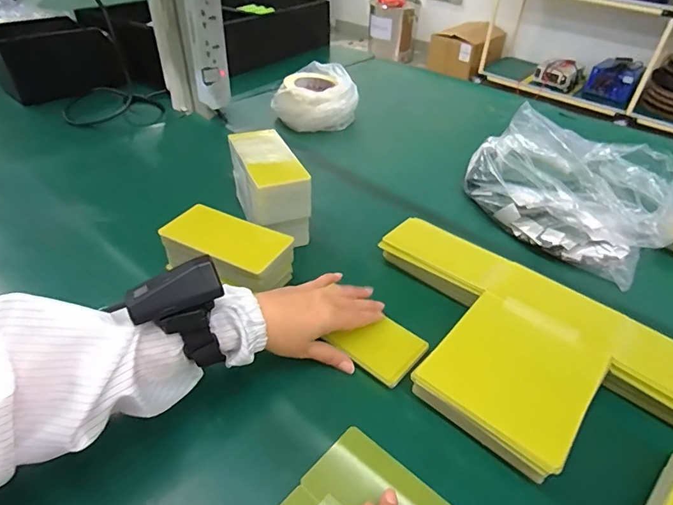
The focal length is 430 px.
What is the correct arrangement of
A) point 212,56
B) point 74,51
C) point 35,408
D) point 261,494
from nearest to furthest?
1. point 35,408
2. point 261,494
3. point 212,56
4. point 74,51

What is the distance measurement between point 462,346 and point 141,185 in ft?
1.83

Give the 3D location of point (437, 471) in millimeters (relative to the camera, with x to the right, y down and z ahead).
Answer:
(87, 188, 362)

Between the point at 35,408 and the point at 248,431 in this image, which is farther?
the point at 248,431

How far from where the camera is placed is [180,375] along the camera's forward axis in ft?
1.24

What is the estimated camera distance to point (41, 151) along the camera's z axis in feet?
2.46

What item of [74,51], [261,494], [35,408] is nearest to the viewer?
[35,408]

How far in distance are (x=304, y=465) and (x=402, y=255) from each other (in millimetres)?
279

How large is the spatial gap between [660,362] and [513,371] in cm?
14.0

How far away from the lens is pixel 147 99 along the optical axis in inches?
37.22

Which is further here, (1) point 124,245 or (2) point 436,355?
(1) point 124,245

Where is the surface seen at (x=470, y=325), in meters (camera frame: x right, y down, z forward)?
(0.137, 0.075, 0.434)

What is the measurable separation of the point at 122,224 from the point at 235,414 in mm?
371

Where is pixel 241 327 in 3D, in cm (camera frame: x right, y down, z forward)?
(-8.0, 6.4, 37.0)

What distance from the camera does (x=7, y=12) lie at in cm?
119.7

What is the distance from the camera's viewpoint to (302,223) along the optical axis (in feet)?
1.93

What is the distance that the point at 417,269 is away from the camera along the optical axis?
0.54m

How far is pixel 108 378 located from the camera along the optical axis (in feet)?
1.03

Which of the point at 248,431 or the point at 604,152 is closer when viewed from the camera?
the point at 248,431

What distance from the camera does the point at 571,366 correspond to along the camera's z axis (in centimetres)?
39.7

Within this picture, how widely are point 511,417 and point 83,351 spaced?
13.44 inches

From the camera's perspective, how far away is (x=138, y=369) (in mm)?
340

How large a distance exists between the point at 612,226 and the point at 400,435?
0.43m
